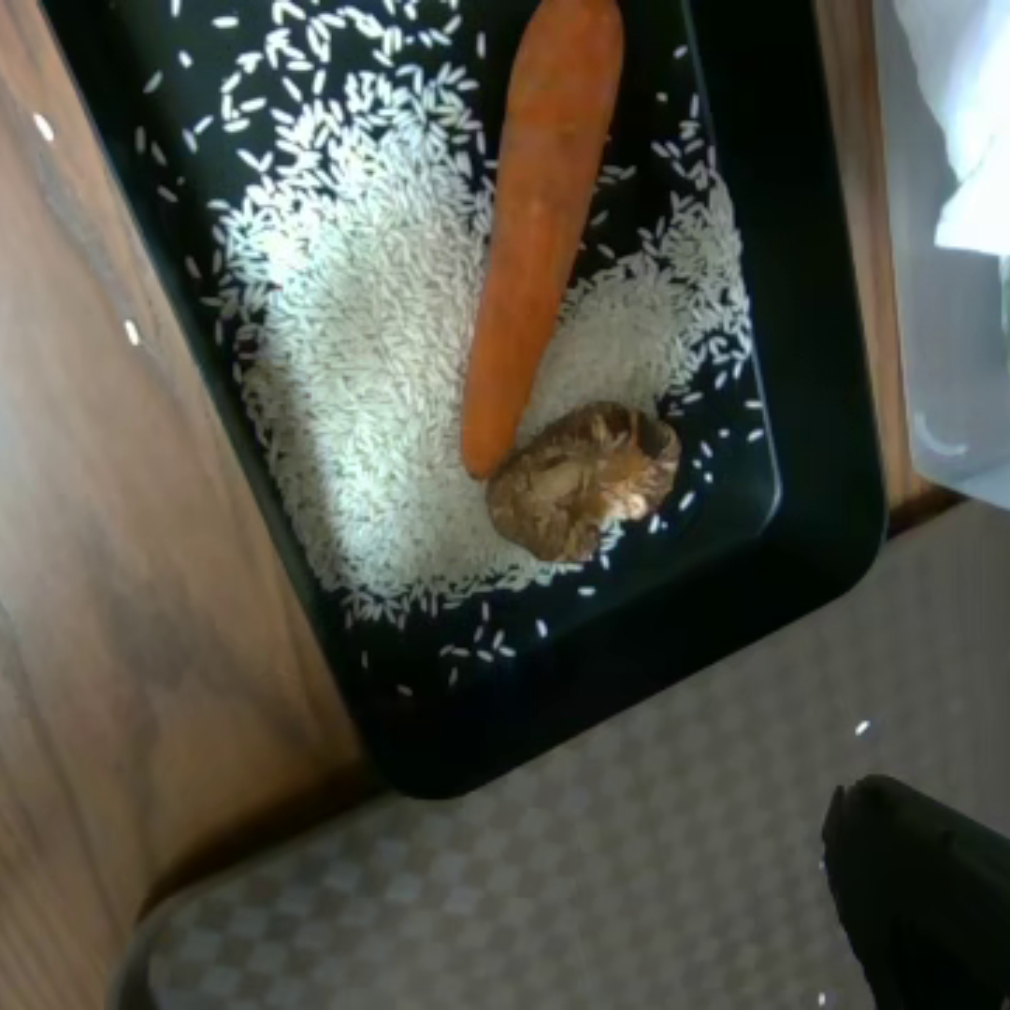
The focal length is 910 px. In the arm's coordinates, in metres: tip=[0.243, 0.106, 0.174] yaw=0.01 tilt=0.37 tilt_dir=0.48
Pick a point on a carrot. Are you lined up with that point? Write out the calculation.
Carrot: at (573, 46)
Going straight down, the gripper lands at: (189, 448)
Error right in the image ~ 0.100 m
Error up in the image ~ 0.107 m
Image right, in the arm's axes = (cos(yaw), sin(yaw)) = (cos(0.01), sin(0.01)) = (1.000, 0.010)
Image up, in the arm's axes = (-sin(yaw), cos(yaw)) = (-0.010, 1.000)
Move = error right * image right + error up * image up = 0.100 * (1.000, 0.010) + 0.107 * (-0.010, 1.000) = (0.099, 0.108) m
Target = tip + move = (0.243, 0.106) + (0.099, 0.108) = (0.342, 0.214) m
Length of the move = sqrt(0.099**2 + 0.108**2) = 0.147 m
Lined up (within 0.02 m)? 0.147 >= 0.02, so no
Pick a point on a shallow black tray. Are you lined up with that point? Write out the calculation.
Shallow black tray: at (772, 548)
Going straight down, the gripper lands at: (189, 448)
Error right in the image ~ 0.204 m
Error up in the image ~ -0.048 m
Image right, in the arm's axes = (cos(yaw), sin(yaw)) = (cos(0.01), sin(0.01)) = (1.000, 0.010)
Image up, in the arm's axes = (-sin(yaw), cos(yaw)) = (-0.010, 1.000)
Move = error right * image right + error up * image up = 0.204 * (1.000, 0.010) + (-0.048) * (-0.010, 1.000) = (0.204, -0.046) m
Target = tip + move = (0.243, 0.106) + (0.204, -0.046) = (0.447, 0.060) m
Length of the move = sqrt(0.204**2 + (-0.046)**2) = 0.209 m
Lined up (within 0.02 m)? 0.209 >= 0.02, so no
